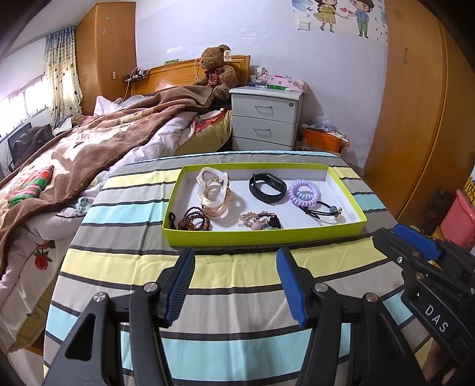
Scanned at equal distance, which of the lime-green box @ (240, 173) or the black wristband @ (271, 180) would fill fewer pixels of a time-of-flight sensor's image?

the black wristband

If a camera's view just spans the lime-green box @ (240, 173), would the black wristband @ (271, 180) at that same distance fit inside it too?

yes

